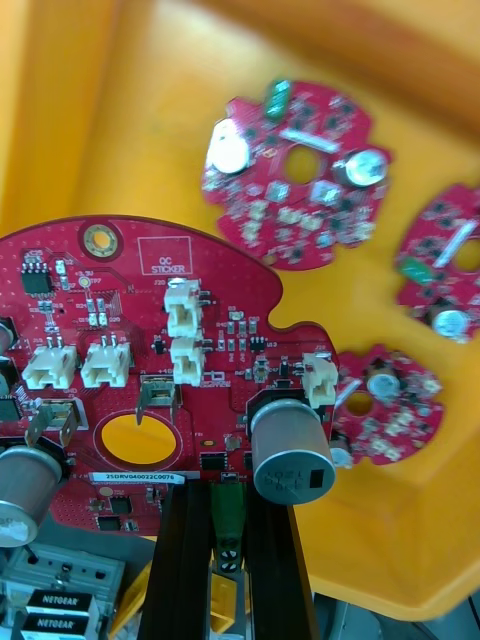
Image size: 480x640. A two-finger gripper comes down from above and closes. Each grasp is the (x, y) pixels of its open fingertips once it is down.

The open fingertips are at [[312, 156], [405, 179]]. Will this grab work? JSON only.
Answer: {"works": true}

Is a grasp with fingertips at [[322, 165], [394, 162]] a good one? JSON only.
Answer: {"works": true}

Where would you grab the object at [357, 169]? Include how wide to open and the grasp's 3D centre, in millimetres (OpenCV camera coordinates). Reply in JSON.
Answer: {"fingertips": [[319, 171], [396, 171]], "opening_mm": 38, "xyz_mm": [63, -68, 192]}

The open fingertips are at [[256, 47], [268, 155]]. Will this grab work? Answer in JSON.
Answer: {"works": false, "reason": "slips"}

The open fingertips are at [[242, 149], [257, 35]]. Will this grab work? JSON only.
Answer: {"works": false, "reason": "finger_hits_object"}

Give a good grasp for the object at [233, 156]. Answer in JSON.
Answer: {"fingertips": [[191, 168], [268, 146]]}

